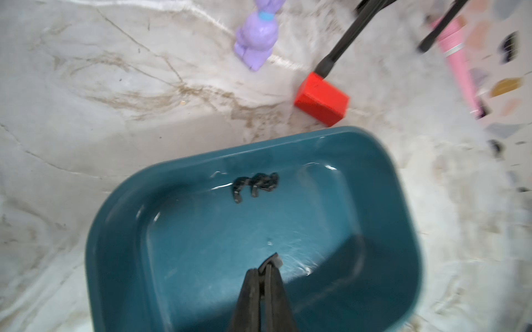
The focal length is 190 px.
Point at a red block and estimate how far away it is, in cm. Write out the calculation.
Pixel: (320, 99)
Edge pixels: (300, 86), (344, 115)
Size in pixels = √((344 − 300)² + (115 − 86)²) = 53 px
Actual size ≈ 5.9 cm
Depth = focal length × actual size ÷ size in pixels = 190 × 5.9 ÷ 53 = 21.2 cm
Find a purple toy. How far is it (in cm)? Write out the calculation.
Pixel: (257, 35)
Edge pixels: (243, 25), (277, 38)
Size in pixels = √((277 − 243)² + (38 − 25)²) = 36 px
Actual size ≈ 3.5 cm
Depth = focal length × actual size ÷ size in pixels = 190 × 3.5 ÷ 36 = 18.5 cm
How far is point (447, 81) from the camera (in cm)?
32.9
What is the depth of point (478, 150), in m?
0.33
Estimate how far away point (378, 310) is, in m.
0.17
